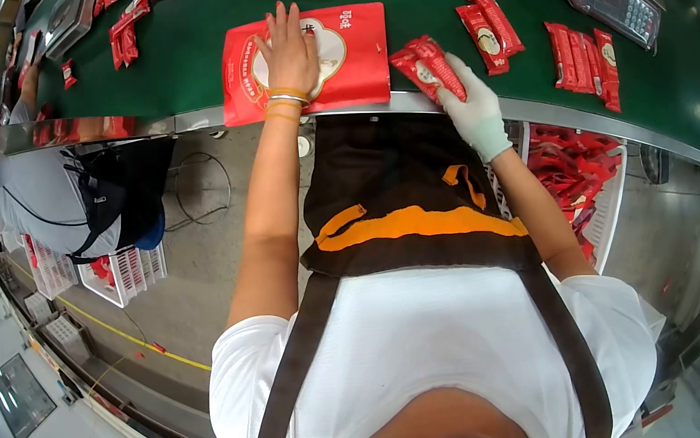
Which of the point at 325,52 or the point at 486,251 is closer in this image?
the point at 486,251

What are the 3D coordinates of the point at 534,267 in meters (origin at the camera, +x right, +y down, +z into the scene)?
(0.153, 0.042, 0.194)

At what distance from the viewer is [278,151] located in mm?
369

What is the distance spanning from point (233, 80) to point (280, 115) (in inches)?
6.08

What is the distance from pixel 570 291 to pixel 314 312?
0.780 ft

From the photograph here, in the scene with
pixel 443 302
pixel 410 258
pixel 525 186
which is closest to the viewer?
pixel 443 302

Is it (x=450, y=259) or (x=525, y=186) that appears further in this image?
(x=525, y=186)

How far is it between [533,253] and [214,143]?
4.085ft

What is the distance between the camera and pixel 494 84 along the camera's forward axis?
39.0 cm

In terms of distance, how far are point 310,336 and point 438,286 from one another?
0.112 meters

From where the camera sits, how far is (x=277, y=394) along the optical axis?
187 millimetres

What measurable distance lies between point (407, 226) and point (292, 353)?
0.502ft

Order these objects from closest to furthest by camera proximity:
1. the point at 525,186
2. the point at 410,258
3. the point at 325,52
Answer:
the point at 410,258, the point at 525,186, the point at 325,52

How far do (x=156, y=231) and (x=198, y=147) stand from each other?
0.509 m

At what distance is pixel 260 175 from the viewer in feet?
1.211

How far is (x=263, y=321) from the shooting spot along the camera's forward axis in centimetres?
26.9

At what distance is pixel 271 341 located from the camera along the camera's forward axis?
24.3 centimetres

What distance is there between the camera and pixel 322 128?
0.589 metres

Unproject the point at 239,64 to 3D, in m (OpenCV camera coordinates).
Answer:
(-0.193, -0.268, 0.407)

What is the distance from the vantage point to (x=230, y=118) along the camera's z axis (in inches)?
17.54

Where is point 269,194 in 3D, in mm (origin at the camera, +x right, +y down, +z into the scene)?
(-109, -33, 368)

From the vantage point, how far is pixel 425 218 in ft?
0.862

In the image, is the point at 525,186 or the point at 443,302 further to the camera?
the point at 525,186
